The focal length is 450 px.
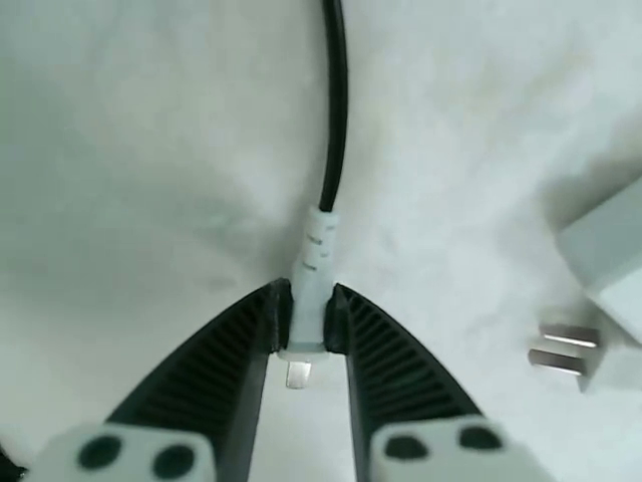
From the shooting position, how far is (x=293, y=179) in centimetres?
10.3

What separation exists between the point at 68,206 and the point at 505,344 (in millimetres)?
125

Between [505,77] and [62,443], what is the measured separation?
0.100 meters

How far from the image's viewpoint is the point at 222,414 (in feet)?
0.278

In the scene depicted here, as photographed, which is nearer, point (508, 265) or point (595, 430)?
point (508, 265)

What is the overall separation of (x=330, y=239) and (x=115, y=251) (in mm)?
56

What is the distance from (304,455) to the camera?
18.1cm

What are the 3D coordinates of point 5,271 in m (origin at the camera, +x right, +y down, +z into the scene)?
(-0.088, 0.008, 0.122)

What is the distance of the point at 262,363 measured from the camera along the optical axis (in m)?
0.108

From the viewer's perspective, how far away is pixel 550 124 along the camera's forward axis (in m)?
0.094

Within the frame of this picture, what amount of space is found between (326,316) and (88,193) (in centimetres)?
6.6

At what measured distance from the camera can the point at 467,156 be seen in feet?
0.323

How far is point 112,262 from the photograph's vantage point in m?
0.119

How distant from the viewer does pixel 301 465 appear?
186 millimetres

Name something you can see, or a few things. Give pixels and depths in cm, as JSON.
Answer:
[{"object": "white plug", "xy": [312, 263], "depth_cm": 11.3}]

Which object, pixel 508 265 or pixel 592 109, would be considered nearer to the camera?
pixel 592 109

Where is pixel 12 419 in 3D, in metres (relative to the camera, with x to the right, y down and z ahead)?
(-0.119, 0.066, 0.168)
